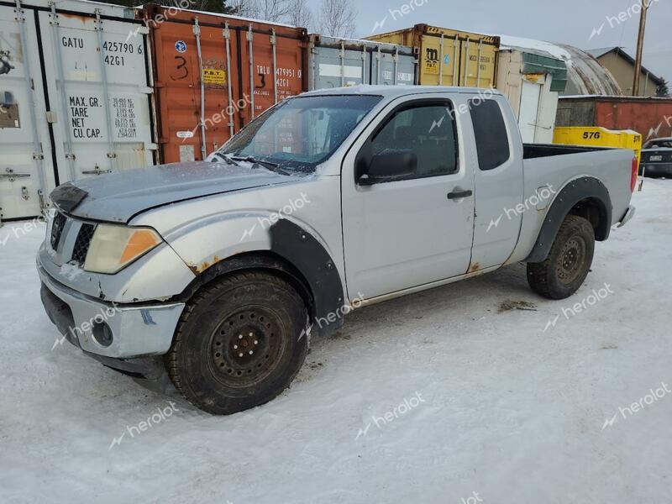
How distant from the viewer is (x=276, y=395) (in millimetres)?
3109

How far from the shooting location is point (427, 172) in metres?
3.63

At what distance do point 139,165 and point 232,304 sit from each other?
19.5 feet

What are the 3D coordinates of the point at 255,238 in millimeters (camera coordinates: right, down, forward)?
(-434, -70, 2814)

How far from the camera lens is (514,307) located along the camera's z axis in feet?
15.6

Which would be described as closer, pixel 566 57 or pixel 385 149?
pixel 385 149

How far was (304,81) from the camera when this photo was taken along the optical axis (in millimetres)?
9203

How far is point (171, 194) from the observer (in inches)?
109

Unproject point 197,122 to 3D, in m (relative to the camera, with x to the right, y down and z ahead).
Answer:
(-2.22, -2.08, 8.35)

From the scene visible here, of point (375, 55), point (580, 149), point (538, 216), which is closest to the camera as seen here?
point (538, 216)

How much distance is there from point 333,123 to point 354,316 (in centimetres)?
175

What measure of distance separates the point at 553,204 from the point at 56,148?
258 inches

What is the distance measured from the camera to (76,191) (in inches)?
121

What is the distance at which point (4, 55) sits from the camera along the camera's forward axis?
22.4 feet

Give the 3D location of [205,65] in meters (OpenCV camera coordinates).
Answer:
(-2.06, -2.93, 8.19)

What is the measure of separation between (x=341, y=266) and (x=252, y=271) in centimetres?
60

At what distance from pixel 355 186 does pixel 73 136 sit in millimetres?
5848

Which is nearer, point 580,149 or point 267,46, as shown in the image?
point 580,149

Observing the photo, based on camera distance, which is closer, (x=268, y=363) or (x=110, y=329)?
(x=110, y=329)

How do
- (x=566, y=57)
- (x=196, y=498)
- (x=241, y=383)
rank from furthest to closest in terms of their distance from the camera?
1. (x=566, y=57)
2. (x=241, y=383)
3. (x=196, y=498)

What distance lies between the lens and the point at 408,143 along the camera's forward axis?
142 inches

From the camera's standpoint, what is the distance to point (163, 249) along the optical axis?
2.55 metres

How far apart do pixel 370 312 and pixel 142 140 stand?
17.0ft
